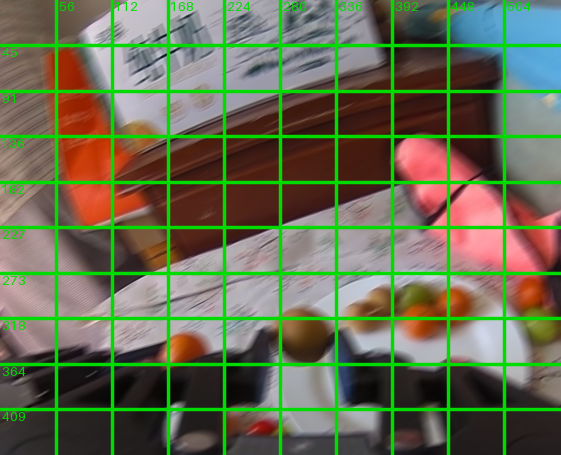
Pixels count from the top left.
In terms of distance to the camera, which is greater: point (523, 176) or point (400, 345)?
point (523, 176)
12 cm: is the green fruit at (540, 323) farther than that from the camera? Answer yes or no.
yes
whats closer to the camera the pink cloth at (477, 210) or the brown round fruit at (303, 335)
brown round fruit
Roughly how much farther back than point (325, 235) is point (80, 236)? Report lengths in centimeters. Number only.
15.8
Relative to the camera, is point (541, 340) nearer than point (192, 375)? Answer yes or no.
no
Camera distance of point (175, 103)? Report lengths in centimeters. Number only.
42.4
